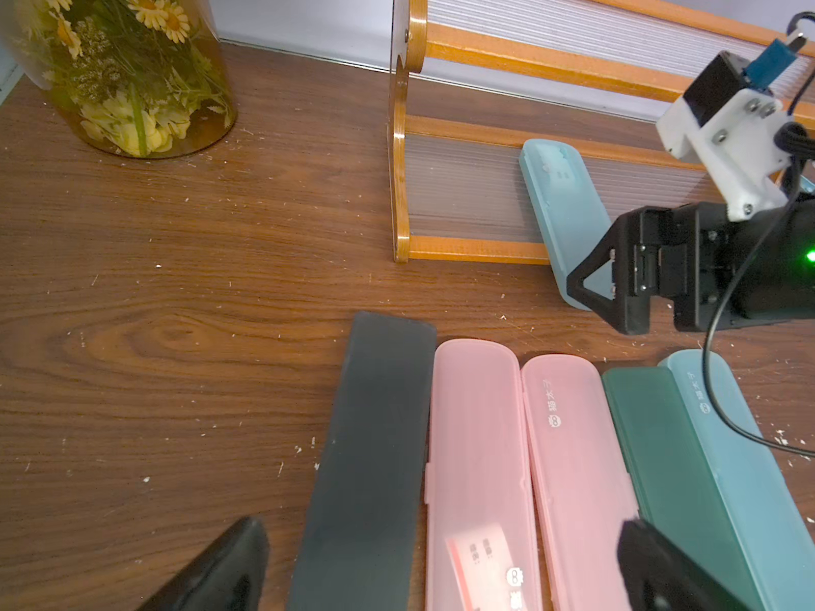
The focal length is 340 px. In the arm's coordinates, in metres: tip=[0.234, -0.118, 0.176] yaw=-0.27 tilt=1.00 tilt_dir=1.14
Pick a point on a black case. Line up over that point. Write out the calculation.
Black case: pixel (372, 449)
Where the gripper would land: (400, 531)
Error right in the image ≈ -0.021 m
Error up in the image ≈ 0.044 m
Image right, in the arm's axes = (cos(yaw), sin(yaw)) = (cos(-0.27), sin(-0.27)) = (0.964, -0.267)
Image up, in the arm's axes = (-sin(yaw), cos(yaw)) = (0.267, 0.964)
Move = error right · image right + error up · image up = -0.021 · (0.964, -0.267) + 0.044 · (0.267, 0.964) = (-0.008, 0.048) m
Target = tip + move = (0.234, -0.118) + (-0.008, 0.048) = (0.226, -0.070) m
Distance to move = √((-0.008)² + 0.048²) = 0.049 m
Already lined up (within 0.02 m)? 0.049 ≥ 0.02, so no
